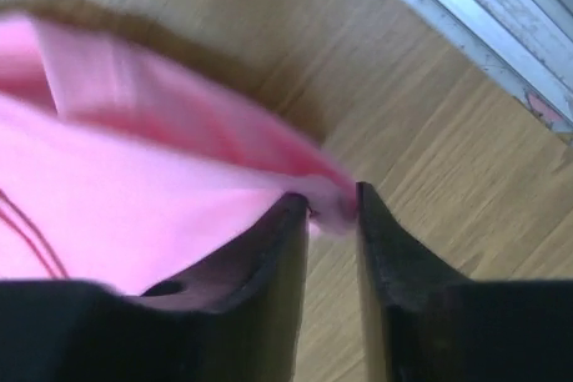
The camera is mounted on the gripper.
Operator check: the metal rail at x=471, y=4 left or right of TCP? right
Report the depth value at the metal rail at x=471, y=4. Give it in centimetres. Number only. 18
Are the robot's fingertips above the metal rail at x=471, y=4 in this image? no
